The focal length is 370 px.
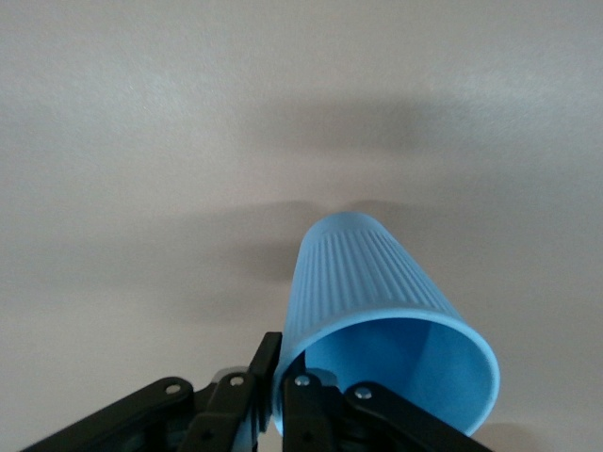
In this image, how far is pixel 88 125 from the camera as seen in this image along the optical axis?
21.9cm

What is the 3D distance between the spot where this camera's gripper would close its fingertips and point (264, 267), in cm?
9.8

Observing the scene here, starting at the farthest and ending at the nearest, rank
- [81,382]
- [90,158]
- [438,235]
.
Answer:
1. [81,382]
2. [438,235]
3. [90,158]

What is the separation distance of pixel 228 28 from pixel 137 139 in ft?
0.28

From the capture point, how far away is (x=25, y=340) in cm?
26.3

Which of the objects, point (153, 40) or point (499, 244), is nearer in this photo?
point (153, 40)

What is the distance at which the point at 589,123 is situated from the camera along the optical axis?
9.21 inches

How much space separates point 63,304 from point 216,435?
0.740 ft

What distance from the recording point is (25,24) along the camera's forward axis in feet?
0.66

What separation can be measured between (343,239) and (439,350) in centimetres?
6.5

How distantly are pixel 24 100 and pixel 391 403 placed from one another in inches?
9.96

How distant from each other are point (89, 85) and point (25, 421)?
0.26 metres

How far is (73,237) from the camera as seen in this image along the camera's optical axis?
0.790 ft

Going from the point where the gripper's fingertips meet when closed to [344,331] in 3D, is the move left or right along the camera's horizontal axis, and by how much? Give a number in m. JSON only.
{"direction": "right", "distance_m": 0.033}

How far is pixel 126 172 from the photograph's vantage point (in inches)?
9.03

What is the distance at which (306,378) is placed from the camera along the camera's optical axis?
0.12m

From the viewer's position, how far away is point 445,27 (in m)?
0.21

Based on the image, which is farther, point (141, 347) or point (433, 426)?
point (141, 347)

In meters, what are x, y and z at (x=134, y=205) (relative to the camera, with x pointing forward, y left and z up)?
(0.236, 0.110, 0.016)

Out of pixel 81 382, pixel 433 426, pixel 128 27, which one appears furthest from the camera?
pixel 81 382

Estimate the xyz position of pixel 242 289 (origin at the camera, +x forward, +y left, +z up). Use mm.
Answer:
(259, 44, -42)

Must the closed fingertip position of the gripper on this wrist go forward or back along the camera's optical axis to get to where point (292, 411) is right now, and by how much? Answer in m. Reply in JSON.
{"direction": "back", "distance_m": 0.067}

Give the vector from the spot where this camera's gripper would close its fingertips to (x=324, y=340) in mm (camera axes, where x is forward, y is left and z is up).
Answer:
(34, -21, 2)

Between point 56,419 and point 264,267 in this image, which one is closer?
point 264,267

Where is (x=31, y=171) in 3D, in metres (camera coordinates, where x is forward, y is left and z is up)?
(0.226, 0.171, 0.036)

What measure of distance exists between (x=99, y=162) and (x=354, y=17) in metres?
0.18

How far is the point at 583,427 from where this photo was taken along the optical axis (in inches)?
12.44
